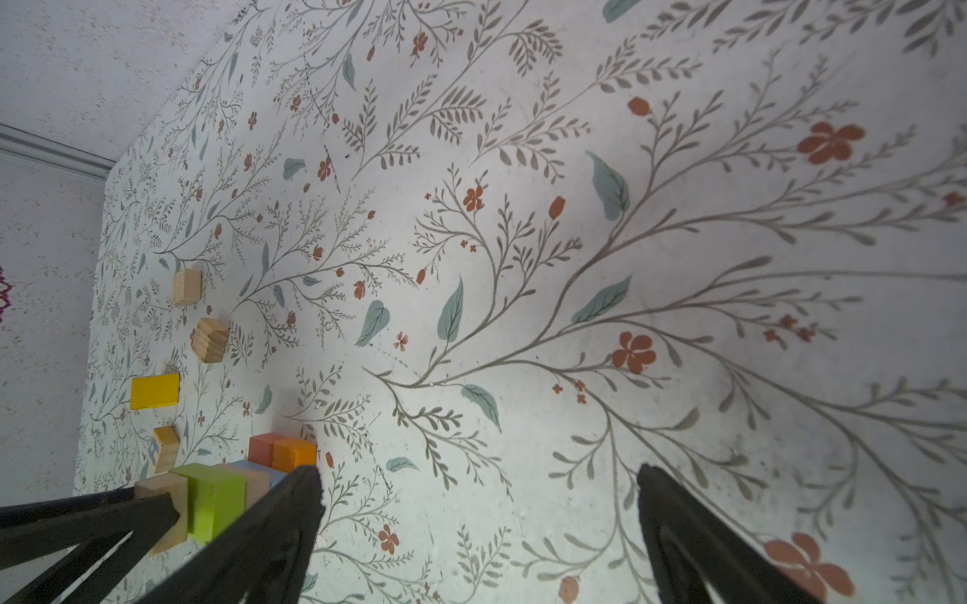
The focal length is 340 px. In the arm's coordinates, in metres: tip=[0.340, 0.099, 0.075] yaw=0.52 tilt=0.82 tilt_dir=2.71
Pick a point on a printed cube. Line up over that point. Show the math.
Printed cube: at (166, 449)
Going straight down, the gripper lands at: (553, 439)
Gap right in the image: about -0.389 m
Gap up in the image: about -0.049 m
Image right, in the arm's axes = (cos(yaw), sin(yaw)) = (cos(0.52), sin(0.52)) = (0.868, 0.497)
Image up, in the arm's axes = (-sin(yaw), cos(yaw)) = (-0.497, 0.868)
Move = gap right * image right + gap up * image up = -0.389 * (0.868, 0.497) + (-0.049) * (-0.497, 0.868) = (-0.313, -0.236) m
New position = tip + move = (0.340, 0.099) + (-0.313, -0.236) = (0.027, -0.137) m
Length of the move = sqrt((-0.313)^2 + (-0.236)^2) = 0.392 m
Lined up before moving (within 0.02 m)? 0.392 >= 0.02, so no
